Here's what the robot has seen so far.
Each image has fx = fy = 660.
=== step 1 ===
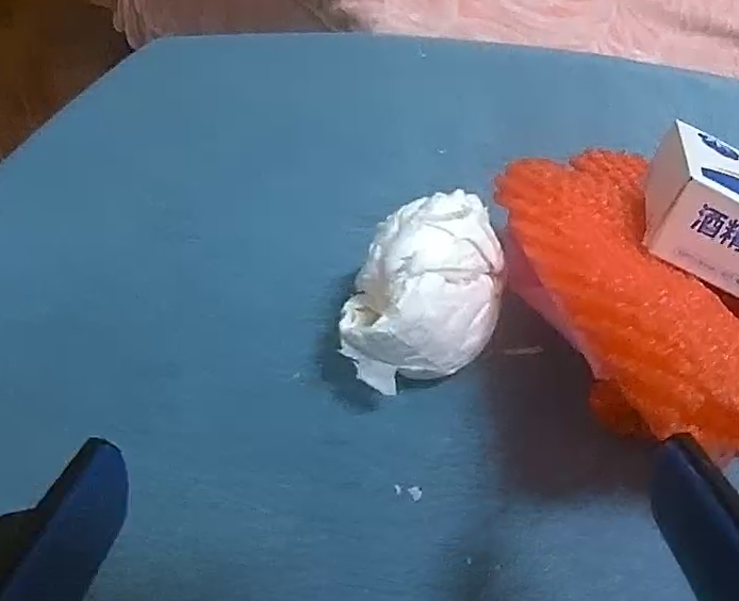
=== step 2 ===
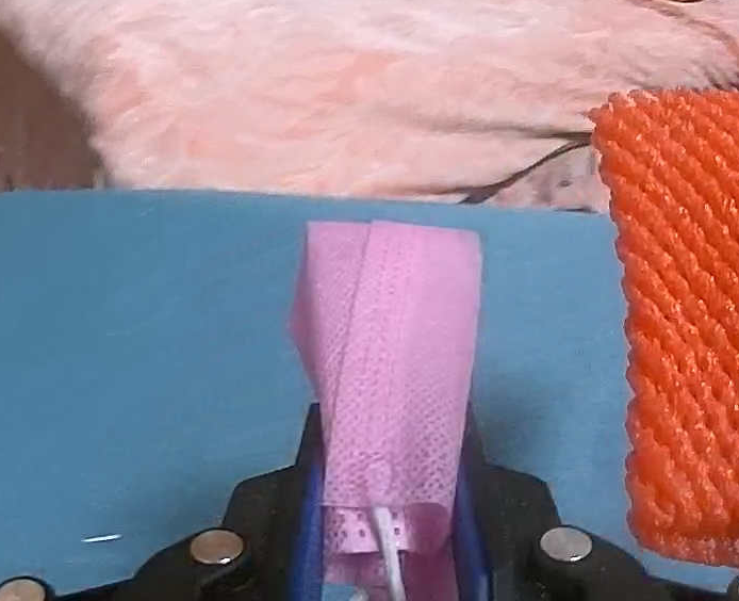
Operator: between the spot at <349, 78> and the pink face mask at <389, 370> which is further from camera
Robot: The spot at <349, 78>
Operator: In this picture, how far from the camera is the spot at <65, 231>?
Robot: 43.3 centimeters
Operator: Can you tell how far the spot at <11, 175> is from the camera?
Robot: 103.1 centimeters
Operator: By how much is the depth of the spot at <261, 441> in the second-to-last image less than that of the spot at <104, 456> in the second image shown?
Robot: 10.5 centimeters
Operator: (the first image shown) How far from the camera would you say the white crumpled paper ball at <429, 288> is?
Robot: 18.2 centimeters
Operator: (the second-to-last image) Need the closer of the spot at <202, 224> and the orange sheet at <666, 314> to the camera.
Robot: The orange sheet at <666, 314>
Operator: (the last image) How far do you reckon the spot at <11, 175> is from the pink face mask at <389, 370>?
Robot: 114.4 centimeters
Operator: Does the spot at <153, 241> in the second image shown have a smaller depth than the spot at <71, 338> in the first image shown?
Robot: No
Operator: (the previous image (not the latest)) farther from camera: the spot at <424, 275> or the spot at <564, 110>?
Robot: The spot at <564, 110>
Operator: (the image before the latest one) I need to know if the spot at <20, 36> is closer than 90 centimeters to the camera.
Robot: No
